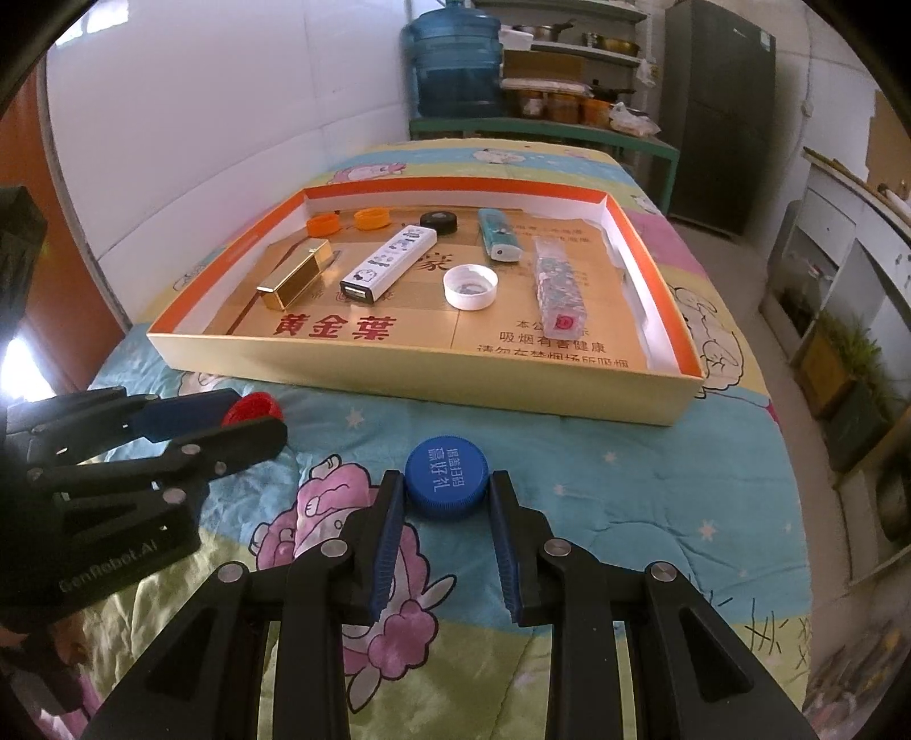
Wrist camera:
Q: The blue cap at column 447, row 476: how wide?
A: 2.8 cm
Q: Please report the distance between the lens and the blue cap at column 447, row 476.
A: 11.7 cm
